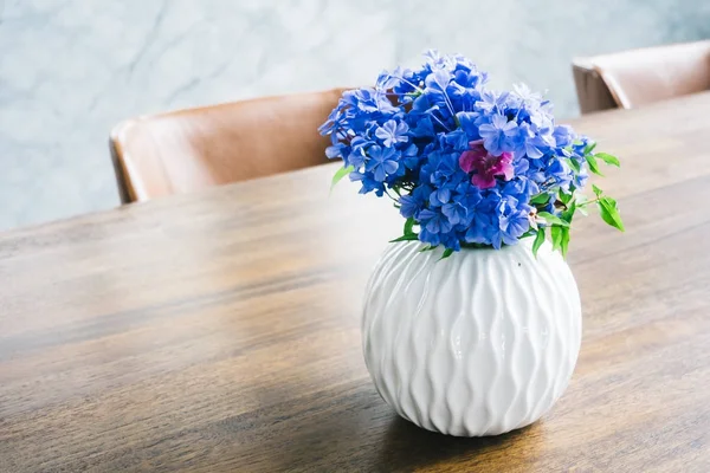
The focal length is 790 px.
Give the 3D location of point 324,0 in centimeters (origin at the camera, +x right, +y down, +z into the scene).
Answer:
(-10, -80, 266)

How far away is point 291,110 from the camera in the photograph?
150cm

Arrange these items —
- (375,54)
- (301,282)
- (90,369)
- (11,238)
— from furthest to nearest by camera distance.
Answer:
1. (375,54)
2. (11,238)
3. (301,282)
4. (90,369)

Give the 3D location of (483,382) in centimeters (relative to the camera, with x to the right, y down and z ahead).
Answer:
(9, 11, 58)

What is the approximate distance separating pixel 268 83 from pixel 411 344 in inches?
86.9

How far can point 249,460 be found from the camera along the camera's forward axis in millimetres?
629

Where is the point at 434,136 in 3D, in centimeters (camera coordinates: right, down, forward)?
(6, -7, 55)

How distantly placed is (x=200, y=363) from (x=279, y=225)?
0.38m

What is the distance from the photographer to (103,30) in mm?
2385

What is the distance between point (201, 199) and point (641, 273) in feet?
2.18

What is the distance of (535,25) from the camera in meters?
3.09

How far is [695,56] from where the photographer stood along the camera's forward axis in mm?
1840

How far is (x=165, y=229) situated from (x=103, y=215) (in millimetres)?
133

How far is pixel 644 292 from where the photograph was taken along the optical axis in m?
0.86

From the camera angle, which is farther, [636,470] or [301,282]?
[301,282]

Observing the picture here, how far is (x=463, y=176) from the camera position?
531 mm

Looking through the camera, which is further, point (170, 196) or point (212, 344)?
point (170, 196)

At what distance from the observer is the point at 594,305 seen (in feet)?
2.75

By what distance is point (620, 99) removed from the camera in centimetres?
168

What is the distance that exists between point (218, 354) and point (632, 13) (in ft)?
9.73

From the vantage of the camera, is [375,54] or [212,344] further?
[375,54]

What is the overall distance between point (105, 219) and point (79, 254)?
0.41 feet

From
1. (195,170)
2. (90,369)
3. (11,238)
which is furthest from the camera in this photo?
(195,170)
